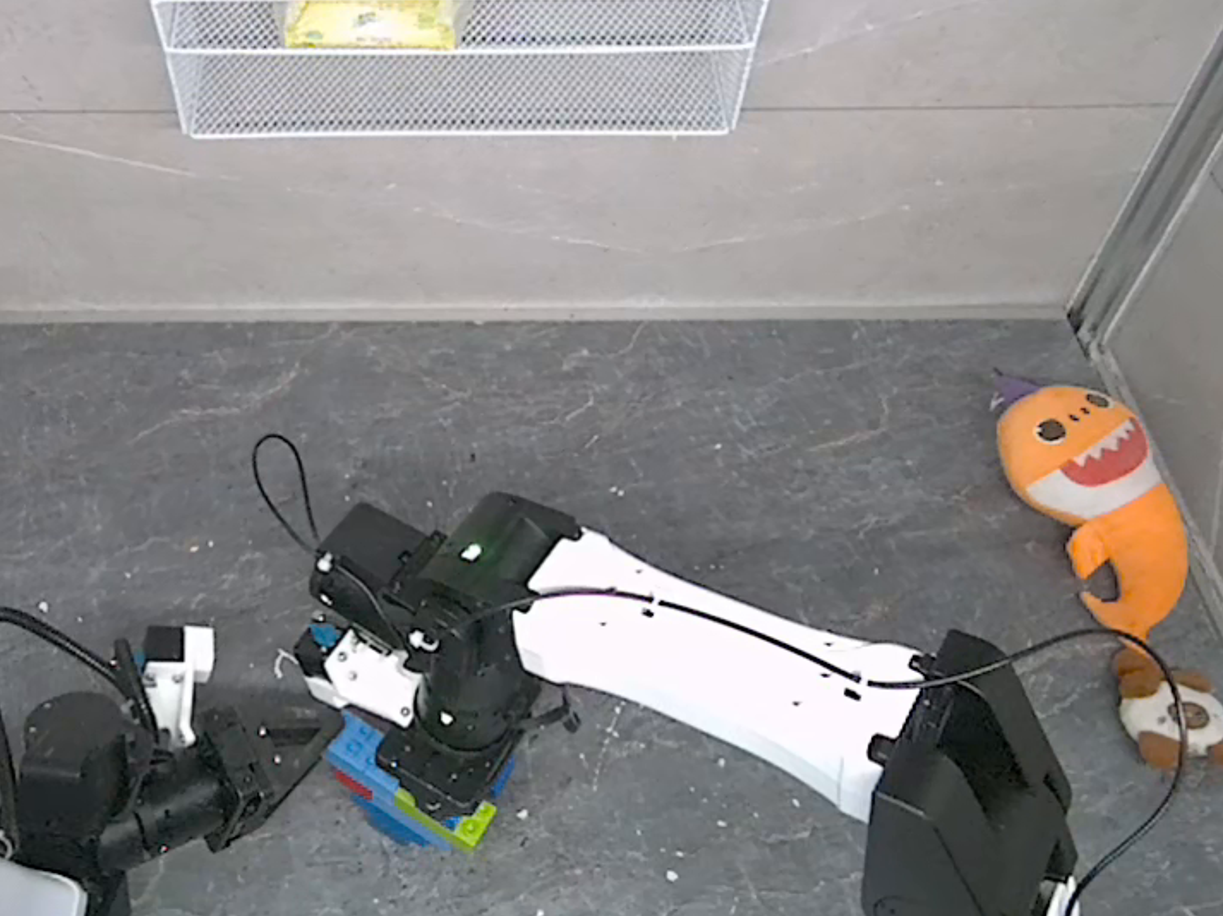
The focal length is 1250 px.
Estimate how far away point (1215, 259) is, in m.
1.077
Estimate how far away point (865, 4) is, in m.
1.012
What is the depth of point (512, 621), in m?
0.597
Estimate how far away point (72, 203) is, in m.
1.168
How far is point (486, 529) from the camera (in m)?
0.629
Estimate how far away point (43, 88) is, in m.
1.069
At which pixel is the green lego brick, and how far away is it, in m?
(467, 831), 0.833 m
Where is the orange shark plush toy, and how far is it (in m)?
(1083, 457), 1.019 m
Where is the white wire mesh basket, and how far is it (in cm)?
(268, 23), 90.7 cm
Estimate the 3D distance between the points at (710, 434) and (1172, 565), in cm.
38.1
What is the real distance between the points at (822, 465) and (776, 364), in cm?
12.9
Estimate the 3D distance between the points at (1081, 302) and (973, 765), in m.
0.856
